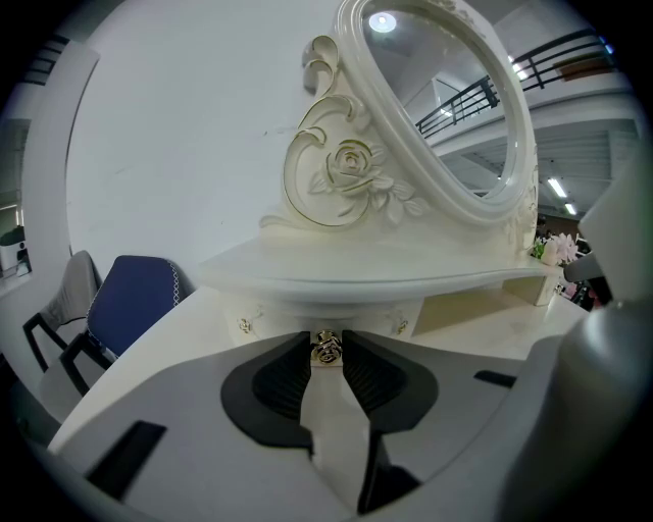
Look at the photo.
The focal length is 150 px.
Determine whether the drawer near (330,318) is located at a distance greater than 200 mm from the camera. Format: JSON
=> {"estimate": false}
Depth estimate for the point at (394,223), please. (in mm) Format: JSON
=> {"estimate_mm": 207}
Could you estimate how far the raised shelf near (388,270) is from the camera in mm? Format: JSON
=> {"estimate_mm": 101}
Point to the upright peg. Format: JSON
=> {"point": null}
